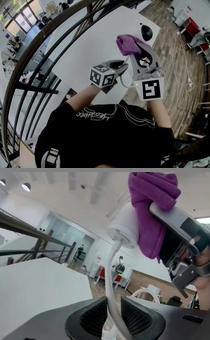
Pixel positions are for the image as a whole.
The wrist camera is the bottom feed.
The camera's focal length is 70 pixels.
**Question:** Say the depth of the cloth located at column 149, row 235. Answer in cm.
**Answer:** Around 11.1 centimeters

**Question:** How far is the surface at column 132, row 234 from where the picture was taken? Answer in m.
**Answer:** Around 0.118 meters

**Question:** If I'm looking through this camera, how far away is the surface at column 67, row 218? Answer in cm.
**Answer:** Around 379.5 centimeters

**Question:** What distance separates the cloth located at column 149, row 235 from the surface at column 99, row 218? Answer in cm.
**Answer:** Around 466.7 centimeters

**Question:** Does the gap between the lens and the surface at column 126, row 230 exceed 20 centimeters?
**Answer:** No

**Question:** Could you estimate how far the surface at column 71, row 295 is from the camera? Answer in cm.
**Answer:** Around 43.9 centimeters

